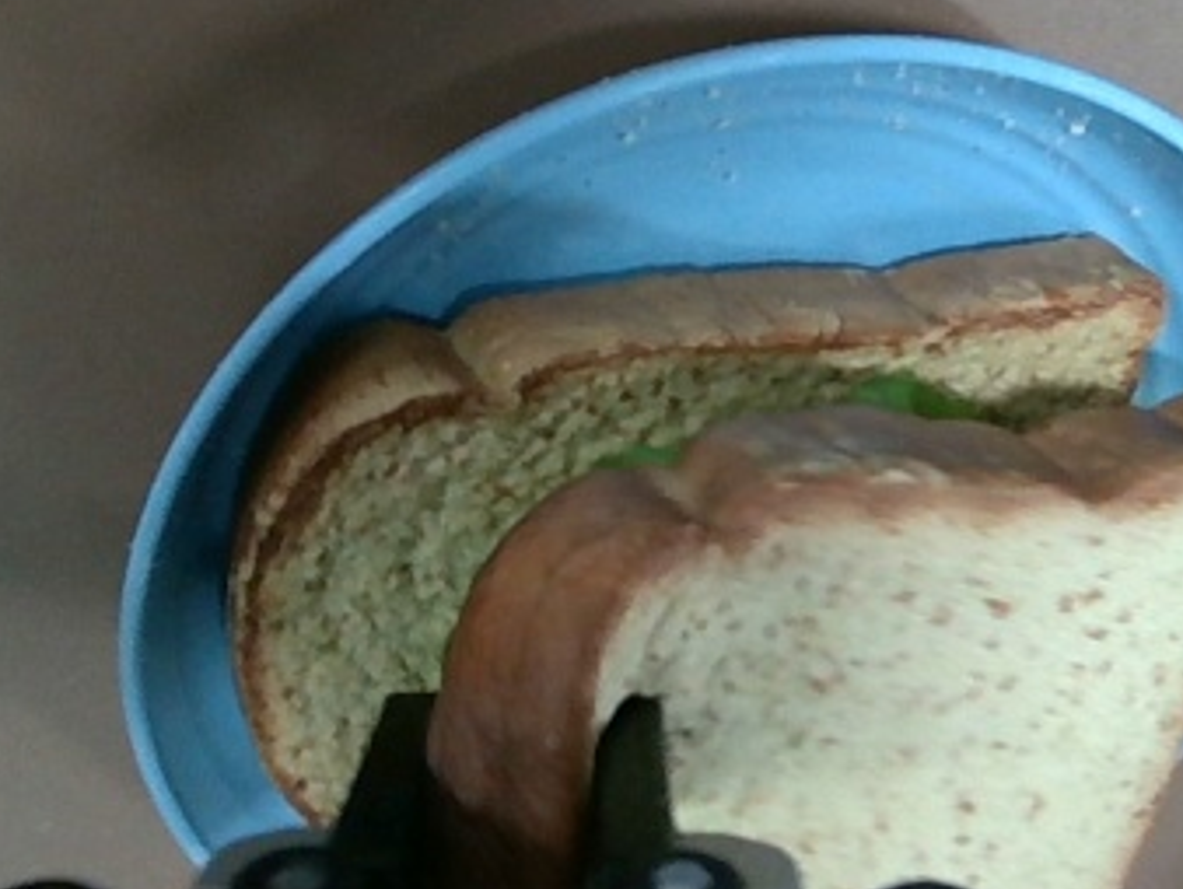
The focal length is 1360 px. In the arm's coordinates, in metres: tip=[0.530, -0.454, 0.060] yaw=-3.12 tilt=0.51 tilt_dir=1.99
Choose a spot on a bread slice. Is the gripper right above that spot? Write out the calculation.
Bread slice: pixel (421, 439)
Going straight down, the gripper lands at: (472, 535)
Offset right in the picture ≈ -0.006 m
Offset up in the picture ≈ 0.019 m
Picture right, in the arm's axes = (cos(yaw), sin(yaw)) = (cos(-3.12), sin(-3.12)) = (-1.000, -0.022)
Picture up, in the arm's axes = (-sin(yaw), cos(yaw)) = (0.022, -1.000)
Move = offset right · picture right + offset up · picture up = -0.006 · (-1.000, -0.022) + 0.019 · (0.022, -1.000) = (0.006, -0.019) m
New position = tip + move = (0.530, -0.454) + (0.006, -0.019) = (0.536, -0.473) m
Distance to move = √(0.006² + (-0.019)²) = 0.01992 m
Lined up (within 0.02 m)? 0.01992 < 0.02, so yes
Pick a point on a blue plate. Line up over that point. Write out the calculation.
Blue plate: pixel (831, 148)
Going straight down, the gripper lands at: (472, 535)
Offset right in the picture ≈ 0.059 m
Offset up in the picture ≈ 0.048 m
Picture right, in the arm's axes = (cos(yaw), sin(yaw)) = (cos(-3.12), sin(-3.12)) = (-1.000, -0.022)
Picture up, in the arm's axes = (-sin(yaw), cos(yaw)) = (0.022, -1.000)
Move = offset right · picture right + offset up · picture up = 0.059 · (-1.000, -0.022) + 0.048 · (0.022, -1.000) = (-0.058, -0.049) m
New position = tip + move = (0.530, -0.454) + (-0.058, -0.049) = (0.472, -0.503) m
Distance to move = √((-0.058)² + (-0.049)²) = 0.076 m
Already lined up (within 0.02 m)? 0.076 ≥ 0.02, so no
